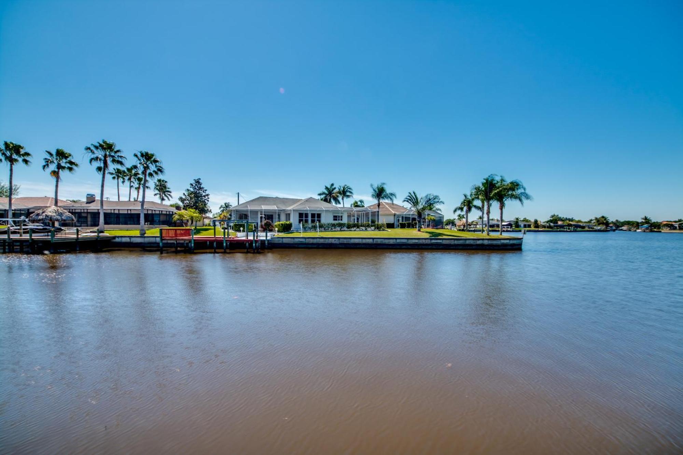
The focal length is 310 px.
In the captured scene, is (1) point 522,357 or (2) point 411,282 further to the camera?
(2) point 411,282

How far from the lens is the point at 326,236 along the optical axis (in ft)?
112

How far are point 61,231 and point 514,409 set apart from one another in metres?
44.6

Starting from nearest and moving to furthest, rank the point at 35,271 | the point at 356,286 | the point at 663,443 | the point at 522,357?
1. the point at 663,443
2. the point at 522,357
3. the point at 356,286
4. the point at 35,271

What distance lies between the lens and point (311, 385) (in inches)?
218

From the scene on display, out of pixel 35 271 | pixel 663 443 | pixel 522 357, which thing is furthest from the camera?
pixel 35 271

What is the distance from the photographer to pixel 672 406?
5.09m

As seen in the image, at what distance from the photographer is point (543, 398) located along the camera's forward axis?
522 cm

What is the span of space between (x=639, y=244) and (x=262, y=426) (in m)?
70.6

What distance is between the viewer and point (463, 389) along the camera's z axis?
546 centimetres

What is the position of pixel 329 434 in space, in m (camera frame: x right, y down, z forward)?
(-0.17, 2.86, 4.26)

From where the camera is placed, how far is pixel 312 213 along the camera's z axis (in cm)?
4353

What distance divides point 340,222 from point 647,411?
39543 millimetres

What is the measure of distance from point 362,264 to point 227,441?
59.9ft

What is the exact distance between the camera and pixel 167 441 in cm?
408

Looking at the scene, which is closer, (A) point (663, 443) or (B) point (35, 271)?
(A) point (663, 443)

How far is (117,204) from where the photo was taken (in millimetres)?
49531

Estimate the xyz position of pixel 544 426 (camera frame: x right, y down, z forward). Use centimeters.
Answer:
(295, 289, 449)

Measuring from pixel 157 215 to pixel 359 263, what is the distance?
42.0 metres

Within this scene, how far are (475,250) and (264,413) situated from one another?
1271 inches

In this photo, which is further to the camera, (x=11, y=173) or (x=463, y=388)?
(x=11, y=173)

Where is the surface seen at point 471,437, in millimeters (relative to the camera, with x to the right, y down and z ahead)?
(1779, 2883, 4246)

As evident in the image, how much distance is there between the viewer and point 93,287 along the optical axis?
13773 millimetres
